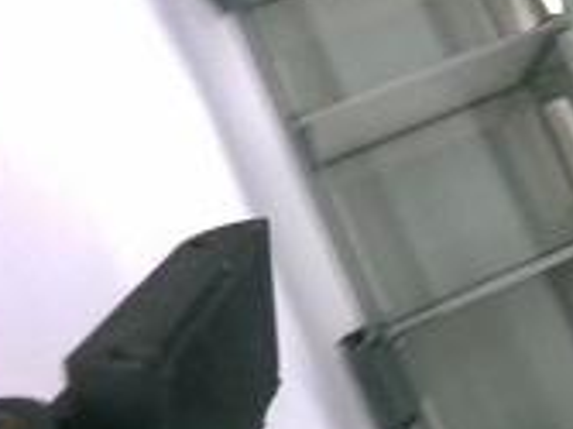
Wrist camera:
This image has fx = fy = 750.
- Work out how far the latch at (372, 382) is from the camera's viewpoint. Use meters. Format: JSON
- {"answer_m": 0.164}
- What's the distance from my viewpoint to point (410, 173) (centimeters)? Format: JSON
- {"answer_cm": 20.0}
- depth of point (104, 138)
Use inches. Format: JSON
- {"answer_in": 8.3}
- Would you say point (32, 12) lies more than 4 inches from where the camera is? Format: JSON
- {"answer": true}
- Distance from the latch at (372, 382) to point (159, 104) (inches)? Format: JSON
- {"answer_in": 3.8}
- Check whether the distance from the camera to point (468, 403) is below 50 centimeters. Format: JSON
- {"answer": true}
